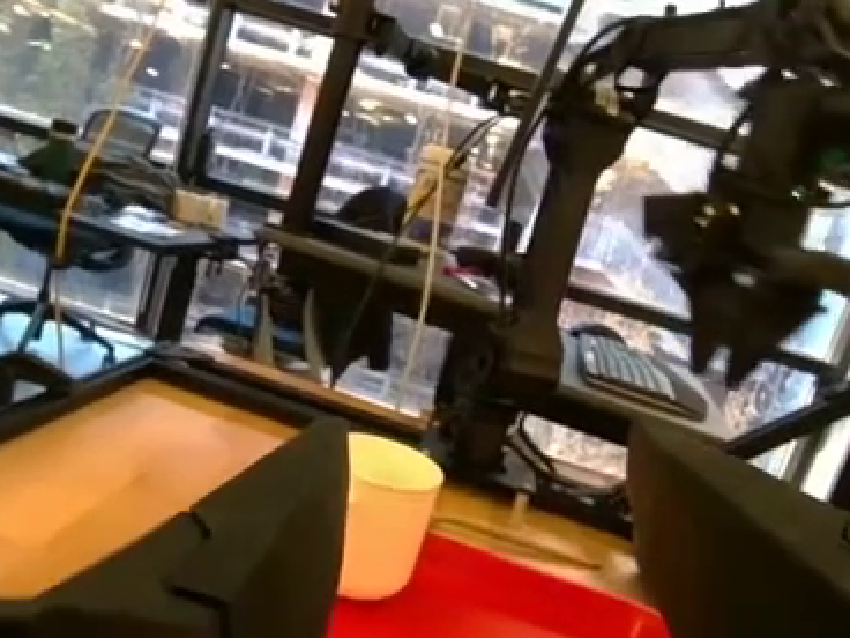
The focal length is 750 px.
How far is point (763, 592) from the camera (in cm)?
7.0
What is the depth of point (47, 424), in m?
0.63
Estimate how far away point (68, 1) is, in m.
3.39
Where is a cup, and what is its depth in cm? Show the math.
Location: (396, 481)
Opposite edges: (385, 596), (397, 442)
Size in pixels = √((397 − 385)² + (596 − 442)²) = 154 px
Actual size ≈ 10.8 cm
Distance = focal length × actual size / size in pixels = 750 × 10.8 / 154 = 52.6 cm
